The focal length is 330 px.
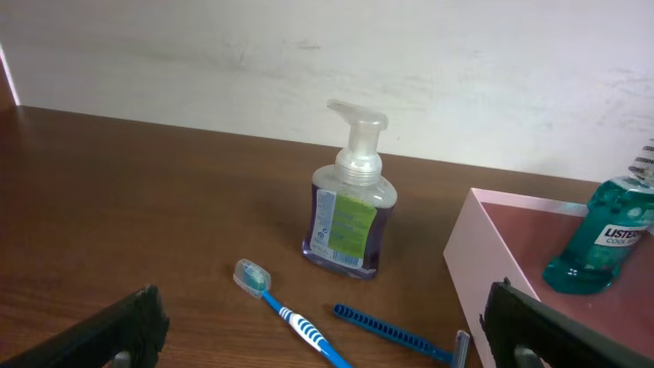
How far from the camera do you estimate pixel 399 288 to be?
1.108 ft

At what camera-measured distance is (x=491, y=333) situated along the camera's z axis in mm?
93

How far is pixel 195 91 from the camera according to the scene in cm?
58.5

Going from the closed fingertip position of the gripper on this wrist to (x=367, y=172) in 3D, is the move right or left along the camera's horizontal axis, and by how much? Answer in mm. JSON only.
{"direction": "right", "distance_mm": 35}

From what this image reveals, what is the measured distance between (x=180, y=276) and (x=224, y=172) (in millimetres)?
209

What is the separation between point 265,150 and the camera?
1.889 feet

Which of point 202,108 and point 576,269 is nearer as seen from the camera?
point 576,269

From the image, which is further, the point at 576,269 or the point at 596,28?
the point at 596,28

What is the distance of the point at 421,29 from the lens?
1.729 feet

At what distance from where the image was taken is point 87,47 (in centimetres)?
55.1

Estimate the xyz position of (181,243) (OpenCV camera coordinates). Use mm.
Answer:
(-156, 63, 351)

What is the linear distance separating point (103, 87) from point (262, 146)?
301 mm

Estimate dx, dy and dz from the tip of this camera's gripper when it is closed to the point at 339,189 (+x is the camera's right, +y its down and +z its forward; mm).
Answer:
(11, -29, 199)

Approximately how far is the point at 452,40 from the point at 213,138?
438 millimetres

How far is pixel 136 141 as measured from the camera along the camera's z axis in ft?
1.772

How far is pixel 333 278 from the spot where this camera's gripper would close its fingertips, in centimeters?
24.9

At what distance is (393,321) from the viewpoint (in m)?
0.301

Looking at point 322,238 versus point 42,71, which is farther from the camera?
point 42,71

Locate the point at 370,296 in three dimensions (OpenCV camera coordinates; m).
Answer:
(0.041, 0.109, 0.323)

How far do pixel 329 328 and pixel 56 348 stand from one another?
248 millimetres

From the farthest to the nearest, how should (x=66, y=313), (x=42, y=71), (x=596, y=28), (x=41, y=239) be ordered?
(x=42, y=71) > (x=596, y=28) > (x=41, y=239) > (x=66, y=313)

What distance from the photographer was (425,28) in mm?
526

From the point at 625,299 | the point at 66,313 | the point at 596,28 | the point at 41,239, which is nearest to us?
the point at 66,313

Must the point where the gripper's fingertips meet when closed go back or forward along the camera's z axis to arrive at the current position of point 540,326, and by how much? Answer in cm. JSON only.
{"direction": "back", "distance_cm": 2.4}

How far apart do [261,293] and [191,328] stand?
0.062 meters

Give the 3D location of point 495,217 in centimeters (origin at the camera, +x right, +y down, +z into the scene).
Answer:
(17.6, 3.4, 34.8)

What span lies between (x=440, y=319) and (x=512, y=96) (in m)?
0.445
